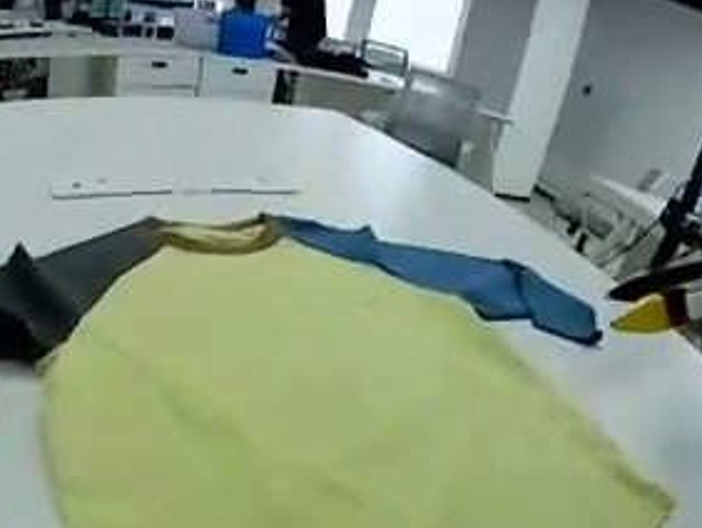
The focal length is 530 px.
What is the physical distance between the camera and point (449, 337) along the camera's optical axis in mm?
414

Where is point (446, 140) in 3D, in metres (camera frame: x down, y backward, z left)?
(-0.716, -2.945, -0.563)

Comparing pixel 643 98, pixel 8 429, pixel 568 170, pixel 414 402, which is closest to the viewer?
pixel 8 429

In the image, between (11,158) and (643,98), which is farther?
(643,98)

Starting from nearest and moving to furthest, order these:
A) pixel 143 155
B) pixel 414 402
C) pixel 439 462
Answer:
pixel 439 462
pixel 414 402
pixel 143 155

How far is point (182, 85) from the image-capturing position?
2.307m

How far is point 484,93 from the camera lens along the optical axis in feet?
14.837

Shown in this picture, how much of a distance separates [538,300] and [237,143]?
0.502 meters

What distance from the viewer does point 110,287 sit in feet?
1.143

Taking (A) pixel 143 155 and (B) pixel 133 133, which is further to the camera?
(B) pixel 133 133

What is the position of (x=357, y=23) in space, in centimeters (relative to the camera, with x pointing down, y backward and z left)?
(-315.0, -639.0, -22.4)

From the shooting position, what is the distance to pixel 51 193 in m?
0.483

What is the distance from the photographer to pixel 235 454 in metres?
0.245

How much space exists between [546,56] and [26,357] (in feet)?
15.939

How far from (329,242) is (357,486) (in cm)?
28.9

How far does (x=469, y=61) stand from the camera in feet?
15.119

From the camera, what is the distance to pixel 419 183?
86.2 centimetres

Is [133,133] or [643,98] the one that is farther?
[643,98]

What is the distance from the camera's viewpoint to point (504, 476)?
28.9 cm

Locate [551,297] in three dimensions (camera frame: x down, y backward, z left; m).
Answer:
(0.028, -0.568, -0.228)

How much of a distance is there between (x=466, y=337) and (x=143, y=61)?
222.8 cm

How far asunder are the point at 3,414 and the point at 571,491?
0.340 metres

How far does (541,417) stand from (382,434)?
0.458 ft
